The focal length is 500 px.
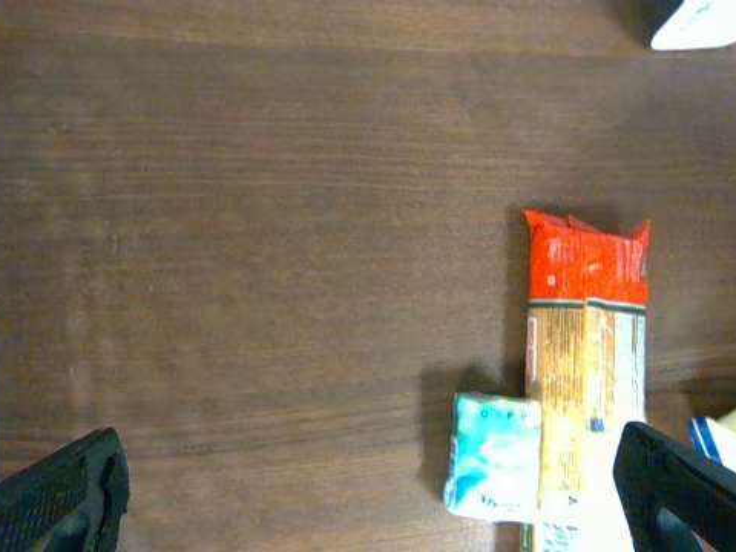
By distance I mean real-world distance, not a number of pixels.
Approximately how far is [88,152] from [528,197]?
30.3 centimetres

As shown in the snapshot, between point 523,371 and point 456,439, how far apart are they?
2.91 inches

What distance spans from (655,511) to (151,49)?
0.372 meters

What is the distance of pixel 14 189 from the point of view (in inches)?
12.21

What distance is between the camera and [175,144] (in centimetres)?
33.0

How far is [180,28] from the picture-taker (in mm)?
339

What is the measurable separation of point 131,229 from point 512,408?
0.268 m

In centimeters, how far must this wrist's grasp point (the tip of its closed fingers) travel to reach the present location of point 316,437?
24.1

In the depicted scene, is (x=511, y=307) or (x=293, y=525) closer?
(x=293, y=525)

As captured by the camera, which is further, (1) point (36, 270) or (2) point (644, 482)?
(1) point (36, 270)

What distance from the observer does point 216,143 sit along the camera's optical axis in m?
0.334

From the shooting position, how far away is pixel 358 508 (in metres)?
0.322

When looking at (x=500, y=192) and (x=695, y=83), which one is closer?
(x=500, y=192)

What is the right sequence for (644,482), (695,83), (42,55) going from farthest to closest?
(695,83) > (42,55) > (644,482)

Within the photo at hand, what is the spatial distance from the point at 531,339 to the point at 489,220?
9.0 cm

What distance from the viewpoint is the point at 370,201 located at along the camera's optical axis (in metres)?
0.347

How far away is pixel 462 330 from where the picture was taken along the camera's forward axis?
1.140 ft

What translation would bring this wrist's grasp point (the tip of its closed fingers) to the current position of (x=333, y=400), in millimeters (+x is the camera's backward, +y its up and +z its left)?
(-232, -48, 23)

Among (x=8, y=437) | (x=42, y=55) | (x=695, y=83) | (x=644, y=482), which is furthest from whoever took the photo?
(x=695, y=83)

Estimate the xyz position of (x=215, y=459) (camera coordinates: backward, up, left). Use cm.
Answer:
(-31.1, -11.5, 9.5)

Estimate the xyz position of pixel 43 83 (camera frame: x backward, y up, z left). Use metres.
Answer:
(-0.320, 0.124, 0.209)

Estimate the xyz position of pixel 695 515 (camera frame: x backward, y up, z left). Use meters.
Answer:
(-0.068, -0.034, -0.046)

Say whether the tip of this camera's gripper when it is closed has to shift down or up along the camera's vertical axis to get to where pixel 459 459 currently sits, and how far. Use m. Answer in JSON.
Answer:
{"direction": "down", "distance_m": 0.082}

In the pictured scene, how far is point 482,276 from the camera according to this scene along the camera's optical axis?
355 millimetres

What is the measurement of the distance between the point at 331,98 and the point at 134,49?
0.442 ft

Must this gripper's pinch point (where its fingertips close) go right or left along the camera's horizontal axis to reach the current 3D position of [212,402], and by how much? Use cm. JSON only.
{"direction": "left", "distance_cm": 9.9}

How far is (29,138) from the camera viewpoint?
12.40 inches
